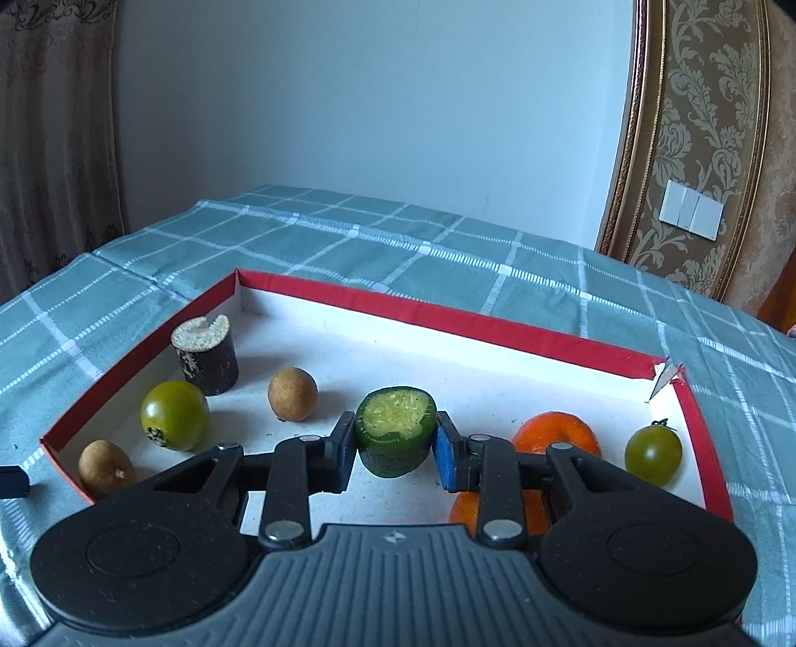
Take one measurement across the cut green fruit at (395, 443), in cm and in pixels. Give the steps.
Actual size ≈ 3.4 cm
Opposite edges: (395, 386), (395, 477)
Apparent size = 477 - 386 = 91 px
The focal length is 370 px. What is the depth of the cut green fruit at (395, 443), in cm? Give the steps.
Distance from the camera = focal length * actual size / apparent size = 370 * 3.4 / 91 = 13.8 cm
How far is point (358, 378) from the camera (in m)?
0.216
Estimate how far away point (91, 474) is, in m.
0.111
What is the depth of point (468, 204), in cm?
74.0
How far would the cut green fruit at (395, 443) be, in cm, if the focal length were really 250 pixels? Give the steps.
Distance from the camera = focal length * actual size / apparent size = 250 * 3.4 / 91 = 9.3 cm
